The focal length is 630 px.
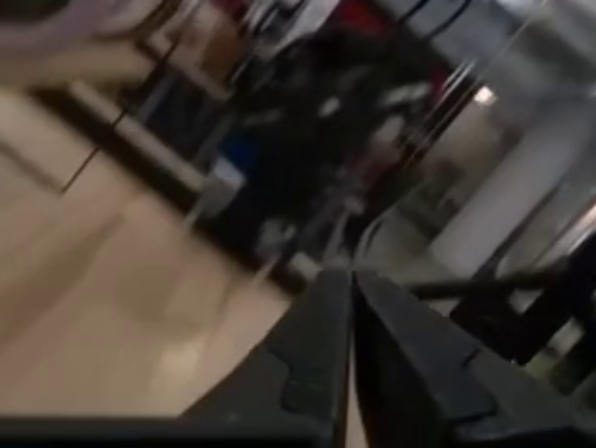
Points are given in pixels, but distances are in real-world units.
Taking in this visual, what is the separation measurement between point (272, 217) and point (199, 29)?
246.1cm

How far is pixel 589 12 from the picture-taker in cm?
429.1

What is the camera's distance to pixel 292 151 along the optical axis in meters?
0.736

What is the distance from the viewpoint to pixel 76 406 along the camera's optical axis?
375mm

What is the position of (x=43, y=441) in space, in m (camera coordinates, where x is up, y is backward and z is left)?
(-0.012, -0.035, 0.014)

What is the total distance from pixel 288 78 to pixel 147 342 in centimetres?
27.7

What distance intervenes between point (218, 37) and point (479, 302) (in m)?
2.464

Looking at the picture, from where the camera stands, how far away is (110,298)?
497mm

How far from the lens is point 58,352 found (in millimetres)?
404

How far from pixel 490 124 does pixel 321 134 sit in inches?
165.77

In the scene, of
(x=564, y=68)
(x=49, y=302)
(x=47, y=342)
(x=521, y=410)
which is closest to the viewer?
(x=521, y=410)

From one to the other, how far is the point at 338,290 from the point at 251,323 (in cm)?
55.4

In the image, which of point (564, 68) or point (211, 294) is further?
point (564, 68)

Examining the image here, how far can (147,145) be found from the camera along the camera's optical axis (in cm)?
85.7

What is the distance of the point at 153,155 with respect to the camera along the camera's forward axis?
33.03 inches

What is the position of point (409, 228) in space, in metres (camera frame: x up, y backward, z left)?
(-0.032, -4.763, -0.848)

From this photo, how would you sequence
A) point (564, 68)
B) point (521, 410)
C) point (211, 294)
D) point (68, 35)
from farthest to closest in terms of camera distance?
point (564, 68), point (211, 294), point (68, 35), point (521, 410)

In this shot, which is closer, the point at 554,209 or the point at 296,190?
the point at 296,190

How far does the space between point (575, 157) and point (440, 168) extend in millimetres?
973

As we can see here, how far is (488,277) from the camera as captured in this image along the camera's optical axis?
2.565 feet

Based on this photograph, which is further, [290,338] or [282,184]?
[282,184]

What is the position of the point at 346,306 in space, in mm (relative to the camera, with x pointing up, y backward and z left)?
(-12, -90, -7)

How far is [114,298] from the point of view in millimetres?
501
